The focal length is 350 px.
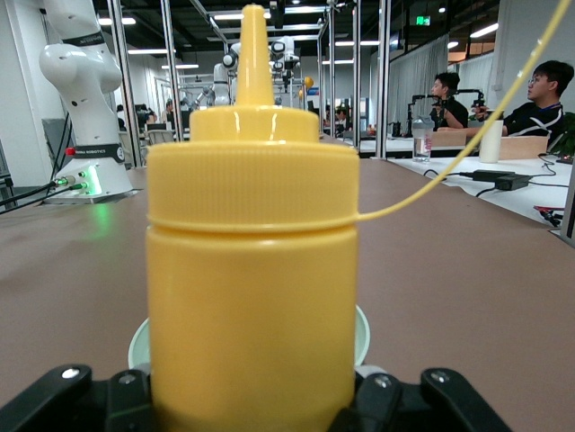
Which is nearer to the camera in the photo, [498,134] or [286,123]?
[286,123]

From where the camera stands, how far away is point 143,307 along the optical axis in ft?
1.271

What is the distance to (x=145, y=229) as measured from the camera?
2.226 ft

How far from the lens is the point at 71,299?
0.411 metres

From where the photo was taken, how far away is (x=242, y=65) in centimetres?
9.5

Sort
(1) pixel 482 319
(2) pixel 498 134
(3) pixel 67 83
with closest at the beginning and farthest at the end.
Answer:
1. (1) pixel 482 319
2. (3) pixel 67 83
3. (2) pixel 498 134

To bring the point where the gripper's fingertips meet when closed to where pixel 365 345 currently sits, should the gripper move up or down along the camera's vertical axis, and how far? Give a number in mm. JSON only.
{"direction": "down", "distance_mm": 40}

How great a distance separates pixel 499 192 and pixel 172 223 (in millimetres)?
1010

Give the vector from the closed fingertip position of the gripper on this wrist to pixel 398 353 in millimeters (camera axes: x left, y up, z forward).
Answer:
(-104, -57, 133)

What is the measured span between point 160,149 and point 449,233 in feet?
1.960

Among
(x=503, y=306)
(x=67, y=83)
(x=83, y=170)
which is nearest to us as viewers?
(x=503, y=306)

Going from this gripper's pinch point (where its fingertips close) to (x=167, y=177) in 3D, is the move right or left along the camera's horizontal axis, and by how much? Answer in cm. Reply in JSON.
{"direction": "left", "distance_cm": 1.7}

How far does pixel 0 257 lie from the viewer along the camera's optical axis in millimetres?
556

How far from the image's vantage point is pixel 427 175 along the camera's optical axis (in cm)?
119.4

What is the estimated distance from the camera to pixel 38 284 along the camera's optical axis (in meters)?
0.451

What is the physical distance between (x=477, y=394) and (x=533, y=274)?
0.426 metres

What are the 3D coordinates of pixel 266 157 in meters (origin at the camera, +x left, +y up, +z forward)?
(0.005, 0.013, 0.074)

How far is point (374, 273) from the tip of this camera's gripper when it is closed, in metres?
0.313

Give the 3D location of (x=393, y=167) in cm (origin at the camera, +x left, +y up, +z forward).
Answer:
(-41.1, 19.6, 137.1)

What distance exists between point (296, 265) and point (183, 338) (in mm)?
32

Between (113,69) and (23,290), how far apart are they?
761 mm

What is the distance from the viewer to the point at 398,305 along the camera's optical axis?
37.2 cm

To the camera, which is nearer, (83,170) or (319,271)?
(319,271)

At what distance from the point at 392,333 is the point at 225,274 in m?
0.288

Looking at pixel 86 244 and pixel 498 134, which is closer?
pixel 86 244

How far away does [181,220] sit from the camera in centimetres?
7.8

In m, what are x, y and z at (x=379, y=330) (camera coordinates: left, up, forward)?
(-0.085, -0.108, 0.330)
